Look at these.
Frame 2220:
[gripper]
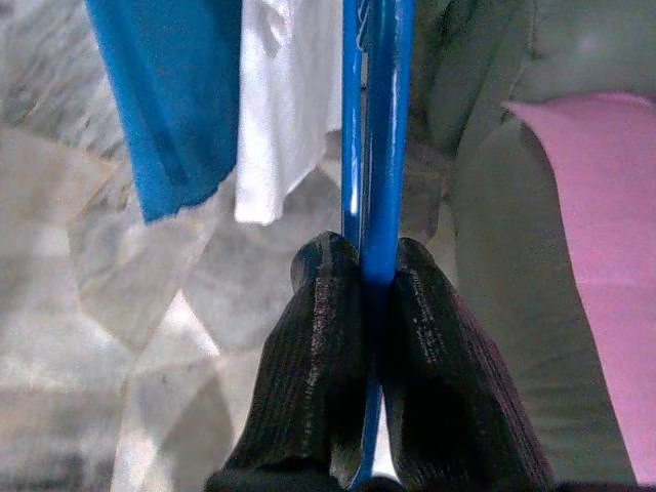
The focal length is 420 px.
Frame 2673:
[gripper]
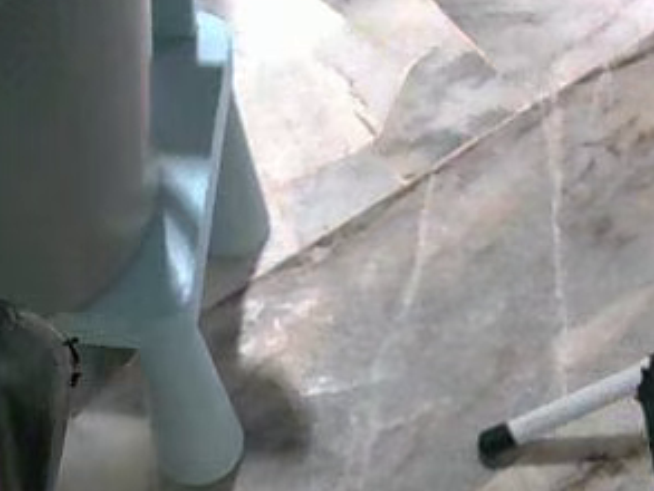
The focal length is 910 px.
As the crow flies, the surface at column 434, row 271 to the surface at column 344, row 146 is 18.0 cm.
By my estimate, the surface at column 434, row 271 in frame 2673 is 93.6 cm from the camera.
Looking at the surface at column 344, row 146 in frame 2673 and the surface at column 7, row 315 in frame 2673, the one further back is the surface at column 344, row 146 in frame 2673.
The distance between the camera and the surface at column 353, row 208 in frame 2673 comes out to 97.2 cm.
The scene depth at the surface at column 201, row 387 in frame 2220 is 77.3 cm.
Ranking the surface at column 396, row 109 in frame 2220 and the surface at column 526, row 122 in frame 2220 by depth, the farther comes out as the surface at column 526, row 122 in frame 2220.
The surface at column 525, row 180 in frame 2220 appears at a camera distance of 53.1 cm.
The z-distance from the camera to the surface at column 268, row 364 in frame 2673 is 87.1 cm.
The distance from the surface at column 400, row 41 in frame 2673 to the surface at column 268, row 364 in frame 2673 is 44.4 cm.
